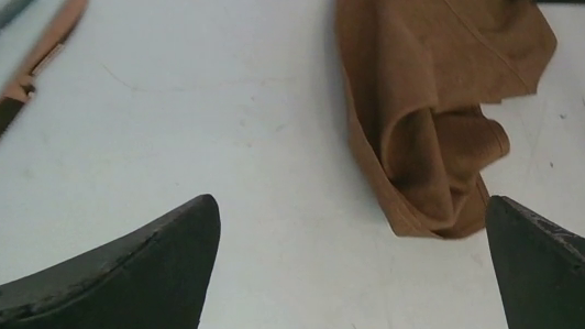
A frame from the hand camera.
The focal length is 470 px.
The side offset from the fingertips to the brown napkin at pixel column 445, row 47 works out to 10.3 centimetres to the right.
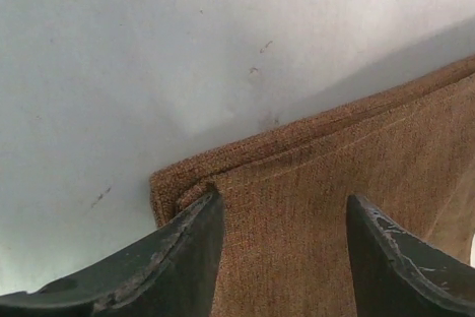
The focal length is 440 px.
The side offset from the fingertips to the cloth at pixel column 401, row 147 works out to 5.7 centimetres to the right.
